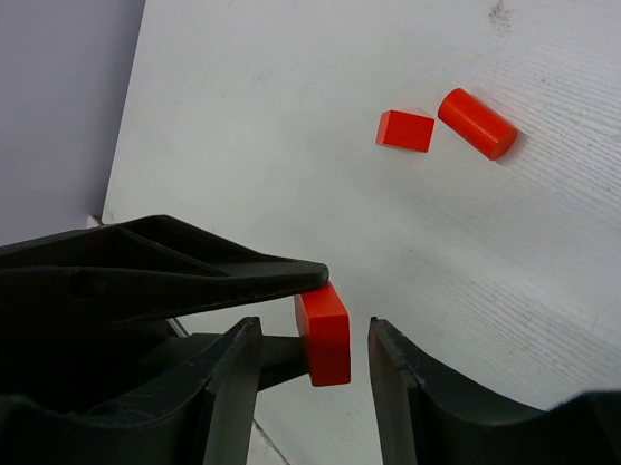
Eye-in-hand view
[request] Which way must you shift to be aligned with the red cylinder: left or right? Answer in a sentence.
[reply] I'm going with right.
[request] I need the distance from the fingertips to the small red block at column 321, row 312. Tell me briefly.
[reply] 1.3 centimetres.
